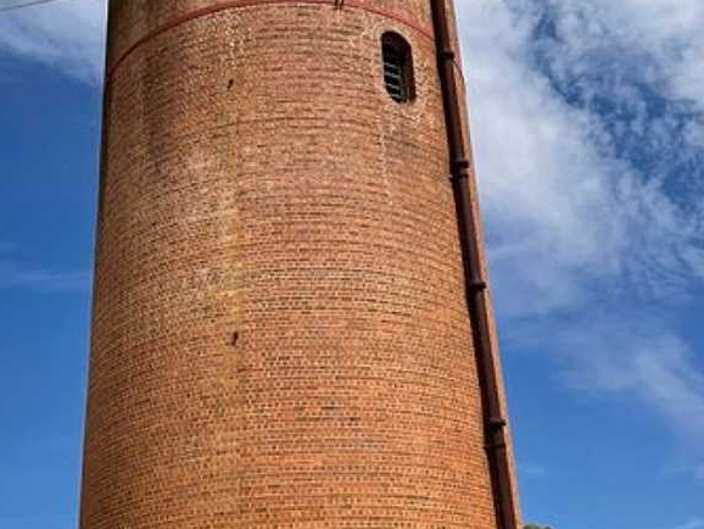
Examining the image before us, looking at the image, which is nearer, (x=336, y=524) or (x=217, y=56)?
(x=336, y=524)

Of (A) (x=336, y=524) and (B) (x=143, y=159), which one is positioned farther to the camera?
(B) (x=143, y=159)

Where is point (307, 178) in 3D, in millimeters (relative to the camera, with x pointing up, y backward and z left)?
(990, -12283, 512)

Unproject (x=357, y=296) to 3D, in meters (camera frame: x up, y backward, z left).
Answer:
(-0.36, -11.87, -0.06)

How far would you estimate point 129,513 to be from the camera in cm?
1166

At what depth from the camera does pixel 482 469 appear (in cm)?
1239

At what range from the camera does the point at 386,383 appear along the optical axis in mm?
11628

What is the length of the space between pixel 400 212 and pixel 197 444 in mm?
3582

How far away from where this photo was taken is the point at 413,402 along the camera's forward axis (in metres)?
11.7

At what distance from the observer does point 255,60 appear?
12879 mm

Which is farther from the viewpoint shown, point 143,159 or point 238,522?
point 143,159

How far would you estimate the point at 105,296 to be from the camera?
43.8 ft

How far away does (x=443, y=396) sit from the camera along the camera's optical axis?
39.7 feet

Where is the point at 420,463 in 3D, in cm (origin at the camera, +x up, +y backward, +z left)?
(-213, -1153, -73)

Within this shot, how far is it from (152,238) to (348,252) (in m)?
2.44

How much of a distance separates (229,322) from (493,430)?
342cm

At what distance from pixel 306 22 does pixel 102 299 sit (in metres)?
4.31

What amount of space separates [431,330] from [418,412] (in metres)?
1.04

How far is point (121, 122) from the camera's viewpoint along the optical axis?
46.0 ft

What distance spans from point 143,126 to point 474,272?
4578 millimetres

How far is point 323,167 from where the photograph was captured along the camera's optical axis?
1238 centimetres
